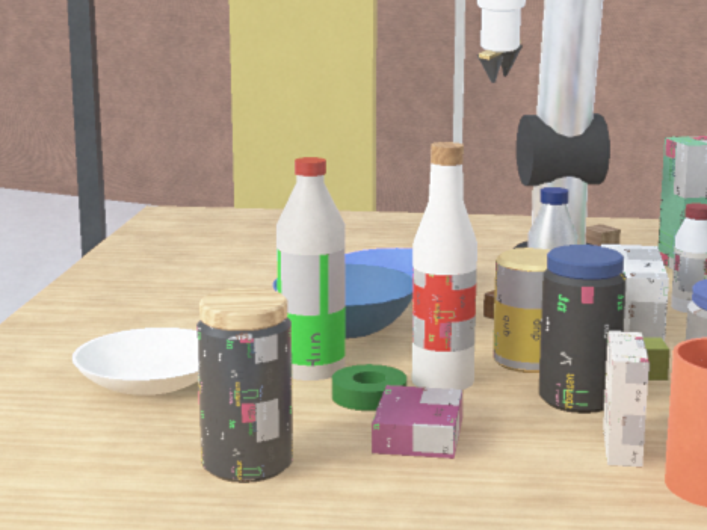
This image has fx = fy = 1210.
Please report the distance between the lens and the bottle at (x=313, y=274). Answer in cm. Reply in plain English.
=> From where the picture was taken, the bottle at (x=313, y=274) is about 114.8 centimetres away.
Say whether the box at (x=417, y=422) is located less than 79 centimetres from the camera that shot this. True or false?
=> false
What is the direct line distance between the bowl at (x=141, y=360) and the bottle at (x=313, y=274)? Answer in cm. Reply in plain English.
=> The segment joining the bowl at (x=141, y=360) and the bottle at (x=313, y=274) has a length of 20.3 centimetres.
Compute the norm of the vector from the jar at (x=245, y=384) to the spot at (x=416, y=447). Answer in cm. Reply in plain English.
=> The vector from the jar at (x=245, y=384) to the spot at (x=416, y=447) has a length of 16.3 centimetres.
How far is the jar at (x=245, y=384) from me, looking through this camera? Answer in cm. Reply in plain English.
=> The range from the camera to the jar at (x=245, y=384) is 93.7 centimetres.
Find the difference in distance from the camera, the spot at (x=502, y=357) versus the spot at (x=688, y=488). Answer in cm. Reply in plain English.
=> The front-to-back separation from the spot at (x=688, y=488) back to the spot at (x=502, y=357) is 27.5 centimetres.
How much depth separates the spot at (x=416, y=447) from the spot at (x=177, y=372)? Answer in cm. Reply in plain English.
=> The difference in camera distance, the spot at (x=177, y=372) minus the spot at (x=416, y=447), is 18.2 centimetres.
